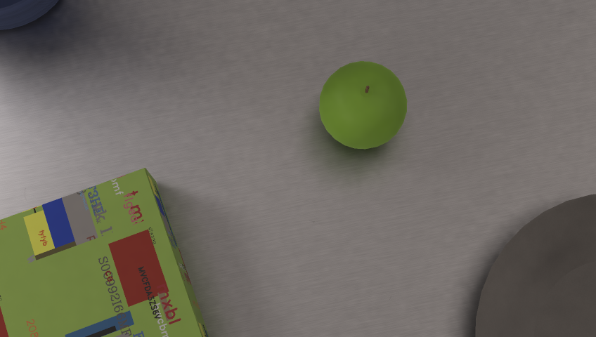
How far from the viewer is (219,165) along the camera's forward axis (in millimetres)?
654

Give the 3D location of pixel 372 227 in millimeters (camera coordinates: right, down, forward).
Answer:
(63, 50, 641)

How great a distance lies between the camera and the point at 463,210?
0.645 m

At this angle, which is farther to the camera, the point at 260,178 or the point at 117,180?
the point at 260,178

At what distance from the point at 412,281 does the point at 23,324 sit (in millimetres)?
309

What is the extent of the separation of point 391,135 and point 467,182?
0.278 ft

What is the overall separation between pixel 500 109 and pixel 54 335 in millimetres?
414

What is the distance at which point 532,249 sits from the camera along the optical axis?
620 millimetres

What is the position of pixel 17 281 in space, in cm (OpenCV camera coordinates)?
(-21.4, 8.6, 57.9)

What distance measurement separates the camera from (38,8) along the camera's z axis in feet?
2.202

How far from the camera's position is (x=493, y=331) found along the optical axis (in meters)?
0.602

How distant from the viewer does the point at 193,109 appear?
666 mm

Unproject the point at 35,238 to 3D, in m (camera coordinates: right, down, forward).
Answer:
(-0.203, 0.054, 0.587)

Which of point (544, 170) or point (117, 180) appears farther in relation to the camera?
point (544, 170)

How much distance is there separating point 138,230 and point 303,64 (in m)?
0.211

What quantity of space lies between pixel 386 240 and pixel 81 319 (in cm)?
25.3

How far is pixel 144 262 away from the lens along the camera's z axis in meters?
0.583

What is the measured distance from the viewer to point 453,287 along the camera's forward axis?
62.9cm

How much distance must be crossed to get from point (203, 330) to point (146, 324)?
0.045m

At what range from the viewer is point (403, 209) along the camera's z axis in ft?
2.116
